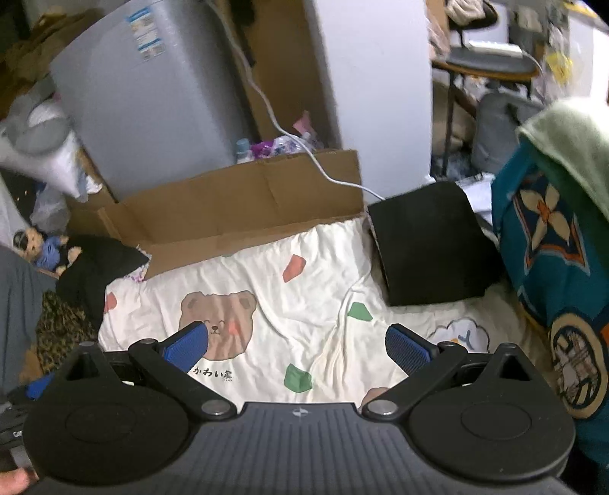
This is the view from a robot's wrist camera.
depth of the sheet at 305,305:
25.0 inches
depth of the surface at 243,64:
28.3 inches
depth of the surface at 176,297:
28.6 inches
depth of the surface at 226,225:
33.7 inches
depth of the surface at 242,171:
27.8 inches
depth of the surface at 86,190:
28.4 inches
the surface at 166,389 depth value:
2.4 inches
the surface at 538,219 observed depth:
13.0 inches
